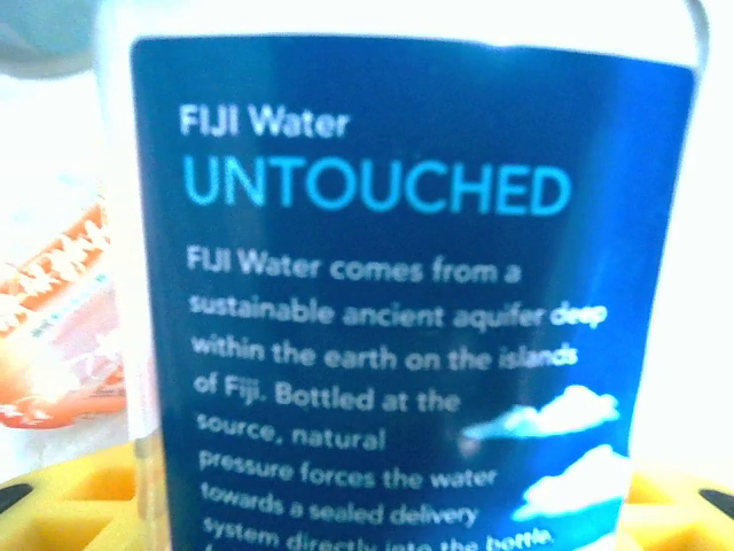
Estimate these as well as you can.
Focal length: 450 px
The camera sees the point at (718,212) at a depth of 232 mm.
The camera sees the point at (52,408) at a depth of 185 mm.
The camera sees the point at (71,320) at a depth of 183 mm.
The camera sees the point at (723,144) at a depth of 239 mm.
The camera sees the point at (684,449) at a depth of 210 mm.
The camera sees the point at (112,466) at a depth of 71 mm.
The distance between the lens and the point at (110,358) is 186 mm.
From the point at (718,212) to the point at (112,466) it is 284 mm.
